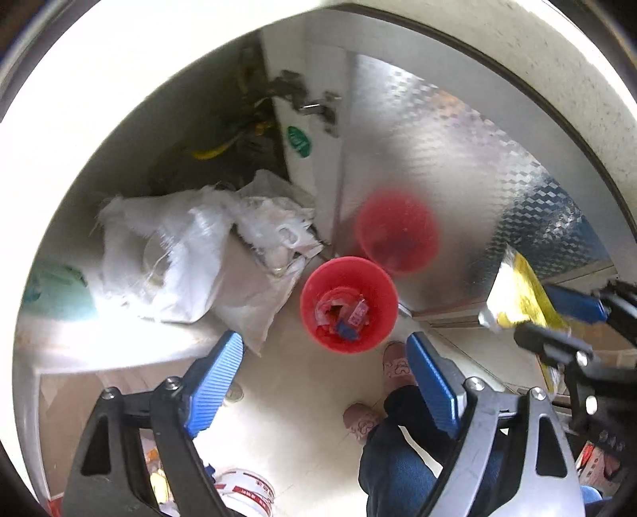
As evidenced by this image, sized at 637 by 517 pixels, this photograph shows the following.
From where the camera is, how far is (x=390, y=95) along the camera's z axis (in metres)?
0.16

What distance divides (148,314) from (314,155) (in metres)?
0.31

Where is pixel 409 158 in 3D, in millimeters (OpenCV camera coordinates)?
(89, -112, 221)

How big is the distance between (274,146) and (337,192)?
0.18 metres

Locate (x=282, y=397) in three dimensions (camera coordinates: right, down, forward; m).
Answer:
(-0.130, 0.426, 0.705)

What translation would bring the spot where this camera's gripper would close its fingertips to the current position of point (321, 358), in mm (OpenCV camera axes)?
(-4, 256, 606)

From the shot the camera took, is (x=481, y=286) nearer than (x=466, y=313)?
Yes

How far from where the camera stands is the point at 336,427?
0.68 metres

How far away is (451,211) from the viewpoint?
9.63 inches

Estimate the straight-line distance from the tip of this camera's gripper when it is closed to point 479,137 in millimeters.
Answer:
181

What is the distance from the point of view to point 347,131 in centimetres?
23.8

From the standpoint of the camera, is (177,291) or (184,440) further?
(177,291)

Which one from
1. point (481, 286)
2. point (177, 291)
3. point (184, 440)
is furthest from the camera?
point (481, 286)

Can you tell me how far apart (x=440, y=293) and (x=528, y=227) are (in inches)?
11.66

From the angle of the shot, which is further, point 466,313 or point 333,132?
point 466,313

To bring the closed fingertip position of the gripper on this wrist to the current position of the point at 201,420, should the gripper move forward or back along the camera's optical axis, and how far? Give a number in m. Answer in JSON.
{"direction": "back", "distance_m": 0.067}

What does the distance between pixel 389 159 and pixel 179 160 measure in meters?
0.38

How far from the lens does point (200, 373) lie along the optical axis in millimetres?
75

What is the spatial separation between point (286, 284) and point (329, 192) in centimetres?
33.8

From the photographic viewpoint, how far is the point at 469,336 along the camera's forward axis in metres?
0.56

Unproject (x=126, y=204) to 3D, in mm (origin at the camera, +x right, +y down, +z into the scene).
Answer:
(-278, -89, 255)

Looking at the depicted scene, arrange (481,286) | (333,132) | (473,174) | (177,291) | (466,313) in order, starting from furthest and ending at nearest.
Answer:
(466,313) > (481,286) > (177,291) > (333,132) > (473,174)

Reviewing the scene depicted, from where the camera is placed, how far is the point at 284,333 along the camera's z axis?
75.4cm

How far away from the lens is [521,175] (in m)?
0.13

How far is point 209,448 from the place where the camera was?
0.64m

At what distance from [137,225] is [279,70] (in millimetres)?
277

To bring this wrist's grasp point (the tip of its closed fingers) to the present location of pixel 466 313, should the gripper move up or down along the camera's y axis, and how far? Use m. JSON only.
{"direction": "down", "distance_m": 0.061}
